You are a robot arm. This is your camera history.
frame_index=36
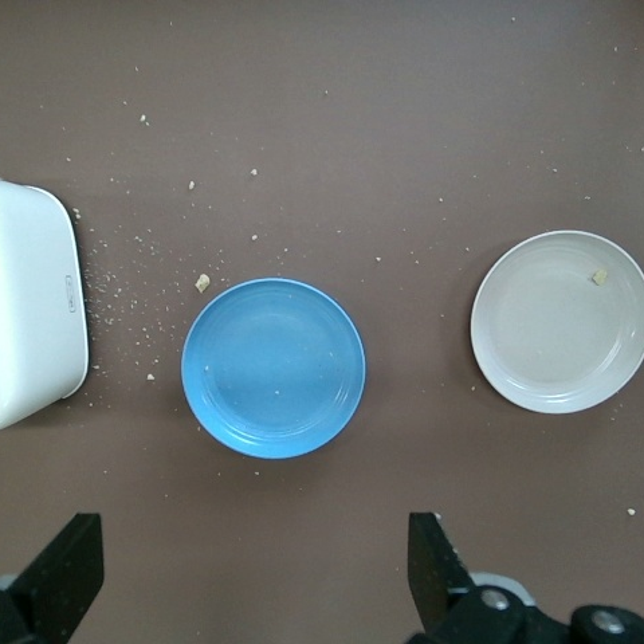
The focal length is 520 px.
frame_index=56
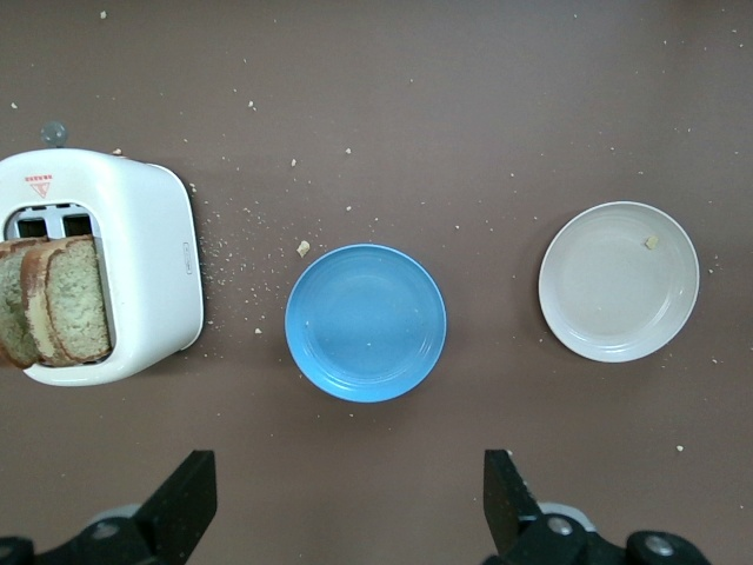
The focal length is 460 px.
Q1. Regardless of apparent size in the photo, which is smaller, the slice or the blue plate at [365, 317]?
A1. the slice

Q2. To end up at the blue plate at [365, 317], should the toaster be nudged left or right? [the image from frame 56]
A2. right

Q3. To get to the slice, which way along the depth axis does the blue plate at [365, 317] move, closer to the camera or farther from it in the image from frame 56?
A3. closer

